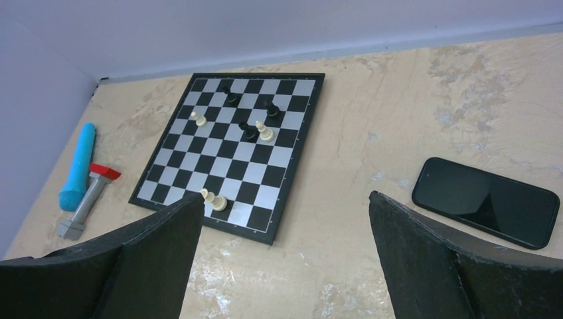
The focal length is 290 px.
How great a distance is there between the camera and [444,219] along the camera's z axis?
372 millimetres

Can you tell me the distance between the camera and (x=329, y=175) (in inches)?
17.96

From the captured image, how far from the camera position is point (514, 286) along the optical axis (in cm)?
5.3

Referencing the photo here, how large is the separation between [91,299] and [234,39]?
62.3cm

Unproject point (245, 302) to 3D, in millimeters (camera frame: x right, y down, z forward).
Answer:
(-59, 200, 414)

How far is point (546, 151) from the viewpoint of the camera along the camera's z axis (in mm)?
369

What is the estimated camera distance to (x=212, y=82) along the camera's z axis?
2.032ft

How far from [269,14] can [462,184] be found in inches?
17.13

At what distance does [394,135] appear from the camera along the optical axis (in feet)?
1.47

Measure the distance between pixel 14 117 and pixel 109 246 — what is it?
2.874ft

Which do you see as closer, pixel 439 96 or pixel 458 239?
pixel 458 239

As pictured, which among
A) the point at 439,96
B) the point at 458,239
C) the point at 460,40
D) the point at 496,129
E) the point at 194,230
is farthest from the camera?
the point at 460,40

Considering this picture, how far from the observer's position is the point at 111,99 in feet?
2.51

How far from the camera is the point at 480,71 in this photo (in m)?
0.45

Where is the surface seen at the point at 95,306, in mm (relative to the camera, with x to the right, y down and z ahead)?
(-45, 33, 67)

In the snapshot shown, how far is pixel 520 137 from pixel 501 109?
0.05 m

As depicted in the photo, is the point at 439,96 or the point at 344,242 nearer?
the point at 344,242

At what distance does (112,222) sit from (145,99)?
31.1cm

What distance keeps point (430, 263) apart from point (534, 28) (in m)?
0.56

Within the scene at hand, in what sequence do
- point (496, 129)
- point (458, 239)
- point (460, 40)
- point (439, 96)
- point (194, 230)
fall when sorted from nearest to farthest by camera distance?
point (458, 239) < point (194, 230) < point (496, 129) < point (439, 96) < point (460, 40)

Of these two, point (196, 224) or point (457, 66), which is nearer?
point (196, 224)

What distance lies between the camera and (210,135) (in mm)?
553

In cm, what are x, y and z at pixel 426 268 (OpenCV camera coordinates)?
(4.2, 3.2, 8.7)
